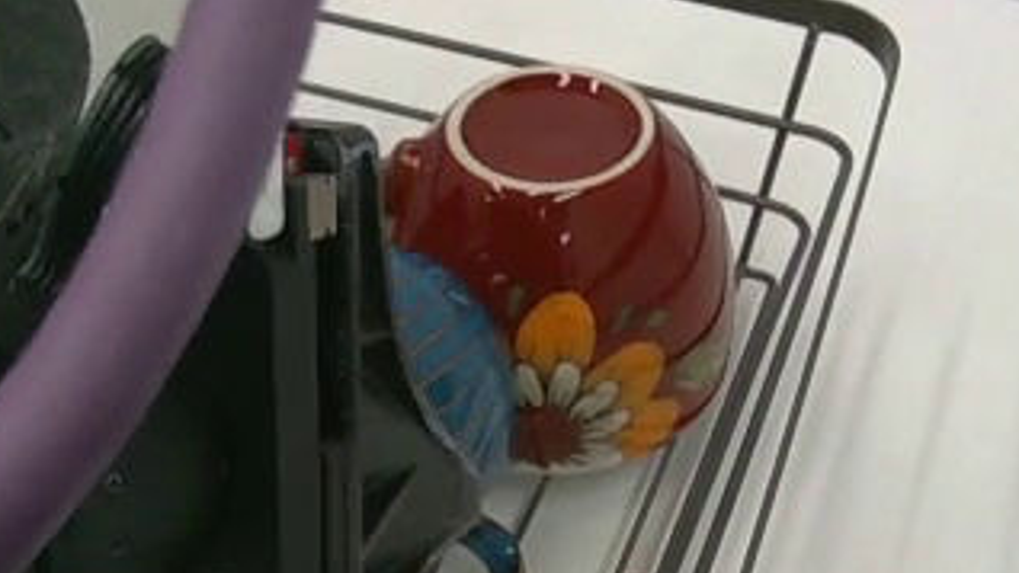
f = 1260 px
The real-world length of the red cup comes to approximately 11.1 centimetres.
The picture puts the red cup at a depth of 31.8 centimetres.
